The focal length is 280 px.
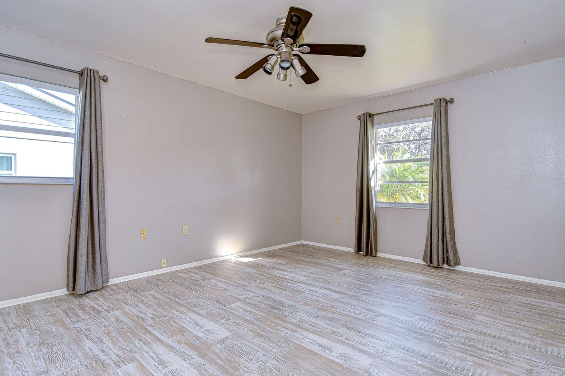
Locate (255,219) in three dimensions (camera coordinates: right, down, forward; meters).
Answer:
(-0.46, 0.54, 4.85)

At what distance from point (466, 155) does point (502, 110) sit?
25.7 inches

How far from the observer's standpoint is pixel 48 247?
9.41 ft

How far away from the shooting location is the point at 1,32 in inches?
105

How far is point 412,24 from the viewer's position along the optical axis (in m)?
2.55

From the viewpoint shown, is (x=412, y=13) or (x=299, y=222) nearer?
(x=412, y=13)

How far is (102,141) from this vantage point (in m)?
3.18

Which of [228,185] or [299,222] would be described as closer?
[228,185]

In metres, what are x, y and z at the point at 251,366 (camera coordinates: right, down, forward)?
(-0.19, 1.08, 1.72)

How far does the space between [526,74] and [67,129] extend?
519 cm

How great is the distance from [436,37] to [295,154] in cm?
323

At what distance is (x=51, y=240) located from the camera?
2885mm

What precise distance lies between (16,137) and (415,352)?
12.5 feet

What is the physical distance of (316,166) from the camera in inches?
217

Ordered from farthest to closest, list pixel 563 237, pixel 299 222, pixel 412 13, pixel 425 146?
pixel 299 222 > pixel 425 146 > pixel 563 237 > pixel 412 13

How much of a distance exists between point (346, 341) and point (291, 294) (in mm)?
971

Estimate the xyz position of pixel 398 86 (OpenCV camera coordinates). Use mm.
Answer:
(1698, -1477, 4099)

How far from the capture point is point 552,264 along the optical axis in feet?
10.2

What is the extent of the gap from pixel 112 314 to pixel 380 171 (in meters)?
4.01

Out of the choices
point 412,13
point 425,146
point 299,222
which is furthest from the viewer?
point 299,222

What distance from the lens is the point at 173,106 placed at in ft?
12.5

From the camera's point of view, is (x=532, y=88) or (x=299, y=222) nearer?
(x=532, y=88)

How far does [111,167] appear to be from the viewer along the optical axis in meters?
3.27
